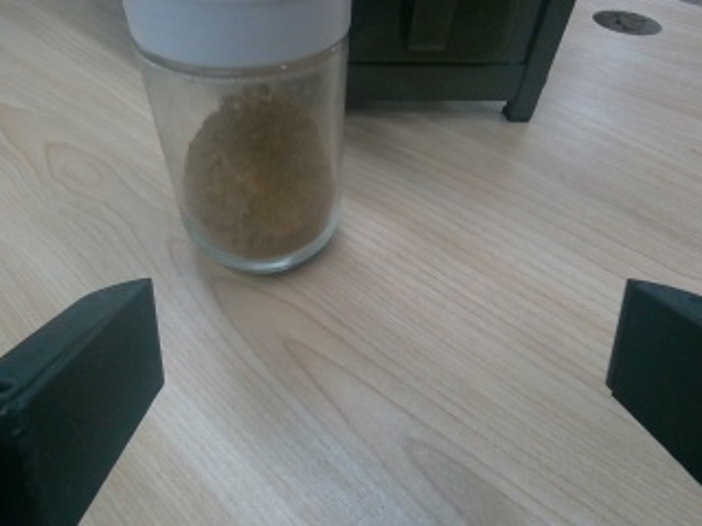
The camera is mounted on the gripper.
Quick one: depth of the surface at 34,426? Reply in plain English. Its depth is about 2.2 in.
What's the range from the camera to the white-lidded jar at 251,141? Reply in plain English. Roughly 5.5 in.
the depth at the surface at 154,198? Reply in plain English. 8.4 in.
